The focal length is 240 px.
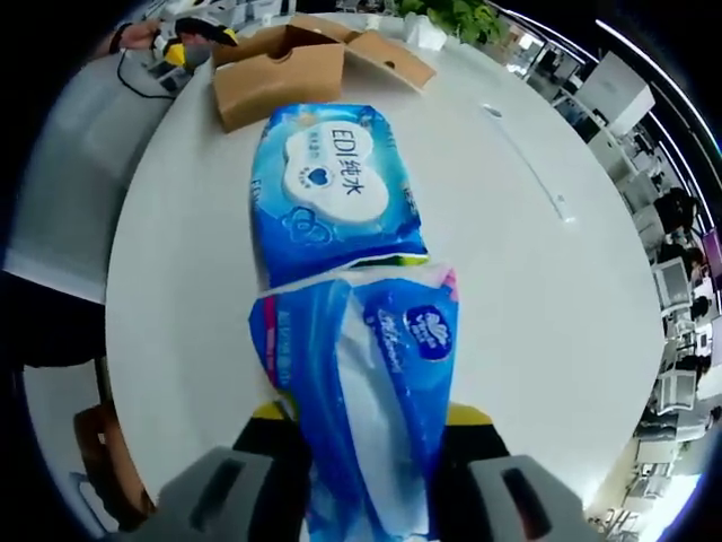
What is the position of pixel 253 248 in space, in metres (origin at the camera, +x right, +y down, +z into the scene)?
(-0.090, -0.031, 0.165)

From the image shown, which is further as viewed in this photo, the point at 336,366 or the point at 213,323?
the point at 213,323

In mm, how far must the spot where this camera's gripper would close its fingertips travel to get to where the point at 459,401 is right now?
68

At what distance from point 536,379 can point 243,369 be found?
244mm

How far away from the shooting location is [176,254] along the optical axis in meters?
0.152

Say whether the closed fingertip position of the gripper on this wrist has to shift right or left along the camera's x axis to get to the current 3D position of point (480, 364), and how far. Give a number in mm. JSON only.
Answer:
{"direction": "right", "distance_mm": 74}

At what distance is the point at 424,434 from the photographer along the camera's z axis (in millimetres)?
65

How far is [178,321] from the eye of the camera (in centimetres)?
13.8

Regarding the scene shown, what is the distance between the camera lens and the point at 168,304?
0.140 m

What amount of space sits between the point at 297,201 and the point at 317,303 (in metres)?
0.089

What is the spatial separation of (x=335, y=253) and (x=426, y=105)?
1.011ft

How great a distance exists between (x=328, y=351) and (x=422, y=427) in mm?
39

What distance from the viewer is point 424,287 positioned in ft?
0.295

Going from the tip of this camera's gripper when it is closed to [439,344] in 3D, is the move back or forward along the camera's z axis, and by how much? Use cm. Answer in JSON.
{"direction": "back", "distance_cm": 4.9}

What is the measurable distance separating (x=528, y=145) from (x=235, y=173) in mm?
456

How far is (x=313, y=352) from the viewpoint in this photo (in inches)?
2.91

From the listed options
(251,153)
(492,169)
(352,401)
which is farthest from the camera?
(492,169)

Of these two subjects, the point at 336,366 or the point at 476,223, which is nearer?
the point at 336,366

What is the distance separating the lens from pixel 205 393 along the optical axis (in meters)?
0.128

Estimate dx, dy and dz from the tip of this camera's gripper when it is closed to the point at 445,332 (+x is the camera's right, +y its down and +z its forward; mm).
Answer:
(15, -40, -47)

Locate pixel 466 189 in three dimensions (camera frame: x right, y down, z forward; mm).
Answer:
(101, -106, 221)

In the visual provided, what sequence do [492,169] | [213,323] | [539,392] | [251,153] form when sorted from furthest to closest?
[492,169] > [251,153] > [539,392] > [213,323]

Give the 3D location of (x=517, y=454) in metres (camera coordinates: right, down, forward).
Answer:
(0.132, 0.149, 0.146)

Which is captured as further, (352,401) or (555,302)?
(555,302)

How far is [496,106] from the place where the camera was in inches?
13.09

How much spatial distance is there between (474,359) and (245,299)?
0.580ft

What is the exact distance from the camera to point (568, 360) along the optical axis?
0.598ft
